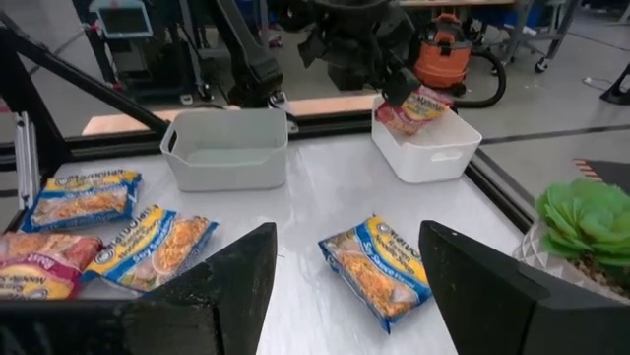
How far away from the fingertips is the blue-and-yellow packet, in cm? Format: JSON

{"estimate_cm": 28.9}

